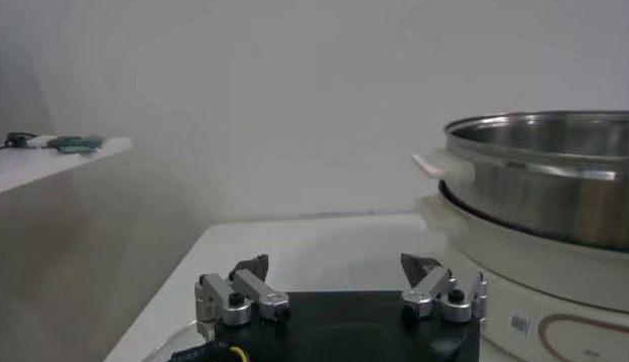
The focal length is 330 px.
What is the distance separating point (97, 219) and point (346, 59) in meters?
0.64

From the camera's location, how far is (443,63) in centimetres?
62.2

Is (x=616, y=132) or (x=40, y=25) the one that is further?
(x=40, y=25)

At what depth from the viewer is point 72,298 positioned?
805mm

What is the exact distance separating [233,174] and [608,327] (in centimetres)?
61.5

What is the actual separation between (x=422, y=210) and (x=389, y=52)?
362mm

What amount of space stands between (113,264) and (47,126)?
0.33 meters

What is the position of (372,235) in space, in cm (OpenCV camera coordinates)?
(11.1, 10.4, 63.1)

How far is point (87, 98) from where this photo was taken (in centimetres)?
65.9

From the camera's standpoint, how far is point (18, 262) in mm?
774

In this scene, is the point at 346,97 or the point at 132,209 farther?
the point at 132,209

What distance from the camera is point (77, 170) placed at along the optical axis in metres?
0.70

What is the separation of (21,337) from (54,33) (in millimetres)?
747

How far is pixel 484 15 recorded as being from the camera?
59.4cm

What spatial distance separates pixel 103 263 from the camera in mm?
775

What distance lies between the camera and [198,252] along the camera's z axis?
1.983 ft

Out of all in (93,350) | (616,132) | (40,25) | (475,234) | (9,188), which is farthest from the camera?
(93,350)

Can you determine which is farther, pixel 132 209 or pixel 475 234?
pixel 132 209

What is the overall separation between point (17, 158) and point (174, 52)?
1.012 ft

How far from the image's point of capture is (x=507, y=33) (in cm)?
60.3

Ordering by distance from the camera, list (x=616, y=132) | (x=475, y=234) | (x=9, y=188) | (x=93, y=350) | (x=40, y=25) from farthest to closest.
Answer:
(x=93, y=350) > (x=40, y=25) > (x=616, y=132) > (x=9, y=188) > (x=475, y=234)

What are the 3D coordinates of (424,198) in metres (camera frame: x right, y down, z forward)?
(0.137, 0.021, 0.408)

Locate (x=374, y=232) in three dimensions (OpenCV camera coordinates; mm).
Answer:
(116, 99, 639)
